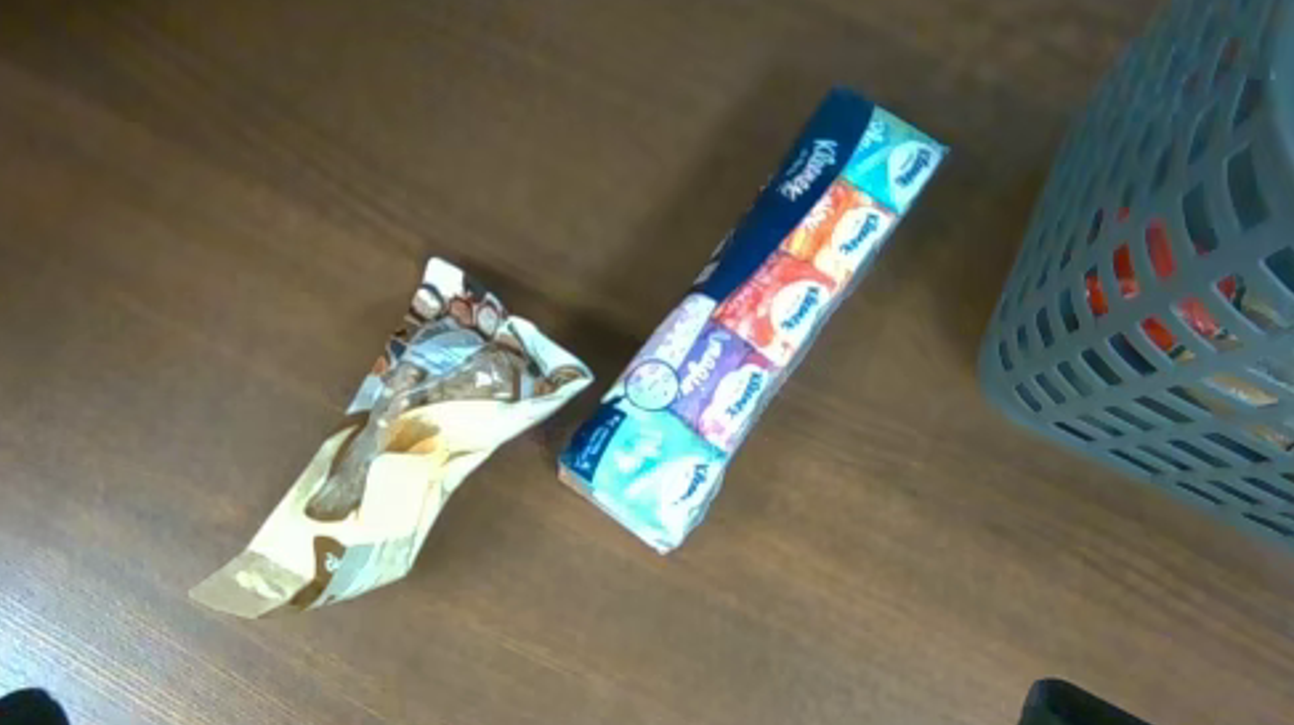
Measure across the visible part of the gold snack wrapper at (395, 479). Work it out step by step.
Physical span ≈ 17.5 cm
Endpoints: (305, 606), (512, 317)
Span in pixels = √((512 - 305)² + (606 - 317)²) = 355 px
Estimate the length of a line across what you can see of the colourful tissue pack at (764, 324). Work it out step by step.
Physical span ≈ 6.5 cm
Endpoints: (697, 279), (803, 350)
Span in pixels = √((803 - 697)² + (350 - 279)²) = 128 px
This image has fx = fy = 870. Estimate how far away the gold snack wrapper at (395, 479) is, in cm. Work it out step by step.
Distance from the camera = focal length · physical span / span in pixels = 870 · 17.5 / 355 = 42.9 cm
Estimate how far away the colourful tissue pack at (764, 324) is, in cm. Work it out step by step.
Distance from the camera = focal length · physical span / span in pixels = 870 · 6.5 / 128 = 44.2 cm
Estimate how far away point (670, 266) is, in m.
0.507
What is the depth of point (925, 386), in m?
0.498
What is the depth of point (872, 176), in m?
0.458
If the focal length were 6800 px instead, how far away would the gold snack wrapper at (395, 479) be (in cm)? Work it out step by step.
Distance from the camera = focal length · physical span / span in pixels = 6800 · 17.5 / 355 = 335.2 cm
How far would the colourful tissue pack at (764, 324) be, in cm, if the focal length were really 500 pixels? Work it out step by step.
Distance from the camera = focal length · physical span / span in pixels = 500 · 6.5 / 128 = 25.4 cm
